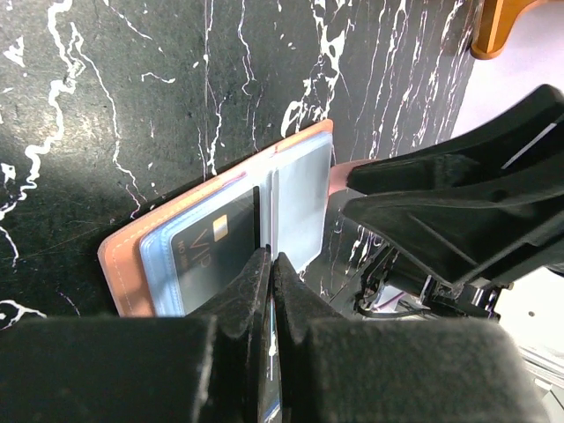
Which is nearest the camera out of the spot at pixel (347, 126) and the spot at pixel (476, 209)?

the spot at pixel (476, 209)

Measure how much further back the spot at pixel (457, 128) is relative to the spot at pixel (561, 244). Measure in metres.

0.484 m

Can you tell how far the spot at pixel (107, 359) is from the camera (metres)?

0.032 m

